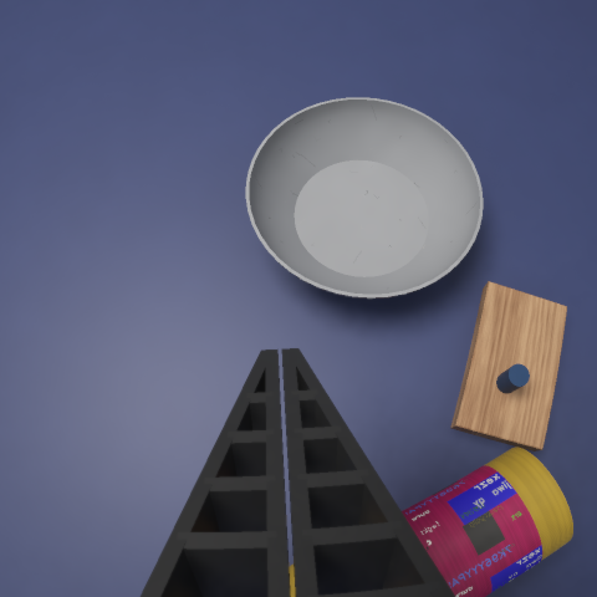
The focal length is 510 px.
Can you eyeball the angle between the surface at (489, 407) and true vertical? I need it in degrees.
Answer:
90
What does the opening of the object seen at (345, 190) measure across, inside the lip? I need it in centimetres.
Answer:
11
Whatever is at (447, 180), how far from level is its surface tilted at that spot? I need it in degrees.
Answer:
51
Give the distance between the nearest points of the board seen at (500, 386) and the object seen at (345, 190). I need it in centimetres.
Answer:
2
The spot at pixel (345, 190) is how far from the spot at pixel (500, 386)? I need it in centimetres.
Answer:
12
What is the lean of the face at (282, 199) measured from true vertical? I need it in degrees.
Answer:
44
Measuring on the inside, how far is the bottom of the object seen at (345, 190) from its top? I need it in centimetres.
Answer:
3
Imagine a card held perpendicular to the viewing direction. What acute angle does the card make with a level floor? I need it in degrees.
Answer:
21
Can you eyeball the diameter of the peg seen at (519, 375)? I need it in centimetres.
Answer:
1
